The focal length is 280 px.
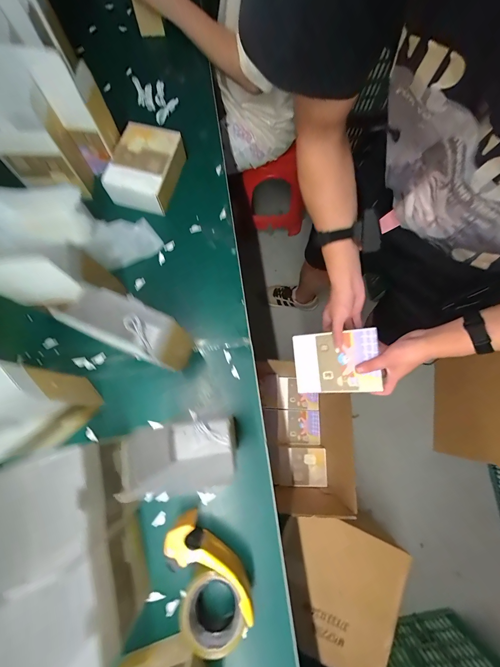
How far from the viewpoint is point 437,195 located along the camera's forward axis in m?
0.311

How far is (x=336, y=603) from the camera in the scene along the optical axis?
0.764m

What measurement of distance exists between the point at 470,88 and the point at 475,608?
162.0cm

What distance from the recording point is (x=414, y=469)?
1.224 m

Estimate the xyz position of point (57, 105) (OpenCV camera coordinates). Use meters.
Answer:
(-0.401, -0.476, 0.574)

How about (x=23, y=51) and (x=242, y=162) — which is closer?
(x=23, y=51)

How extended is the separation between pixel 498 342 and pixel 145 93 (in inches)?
37.09

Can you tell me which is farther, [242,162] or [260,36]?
[242,162]

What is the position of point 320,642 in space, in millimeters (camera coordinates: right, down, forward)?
(186, 815, 732)

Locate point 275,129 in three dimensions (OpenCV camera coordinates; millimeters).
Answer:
(84, -678, 919)

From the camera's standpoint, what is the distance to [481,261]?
1.203ft

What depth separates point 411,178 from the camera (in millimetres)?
363

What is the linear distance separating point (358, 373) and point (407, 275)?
471mm

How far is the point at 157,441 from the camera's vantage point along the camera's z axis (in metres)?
0.475

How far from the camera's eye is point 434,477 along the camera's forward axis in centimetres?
120.7

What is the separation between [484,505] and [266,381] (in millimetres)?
1075

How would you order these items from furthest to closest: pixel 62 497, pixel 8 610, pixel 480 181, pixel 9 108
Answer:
pixel 9 108
pixel 62 497
pixel 8 610
pixel 480 181

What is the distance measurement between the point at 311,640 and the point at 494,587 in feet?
2.778

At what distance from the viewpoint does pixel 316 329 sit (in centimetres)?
127.1

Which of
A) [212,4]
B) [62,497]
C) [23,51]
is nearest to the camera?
[62,497]

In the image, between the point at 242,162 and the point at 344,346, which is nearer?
the point at 344,346

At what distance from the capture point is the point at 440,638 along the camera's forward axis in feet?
3.046

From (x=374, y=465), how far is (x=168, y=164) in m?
1.335
